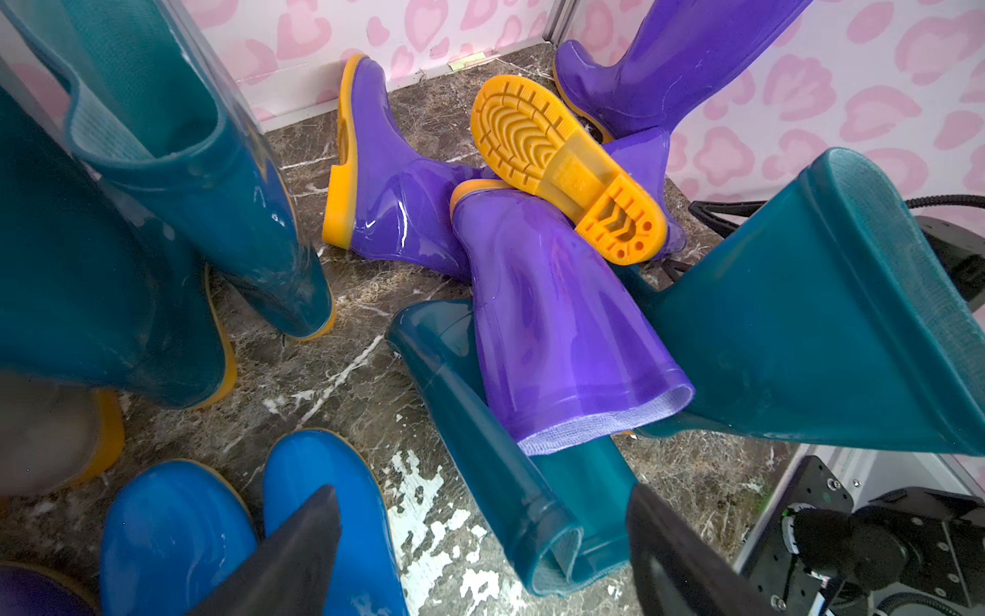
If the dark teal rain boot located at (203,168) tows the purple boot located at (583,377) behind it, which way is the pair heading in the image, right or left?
Left.
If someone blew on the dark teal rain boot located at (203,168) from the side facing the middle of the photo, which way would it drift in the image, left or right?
Left.
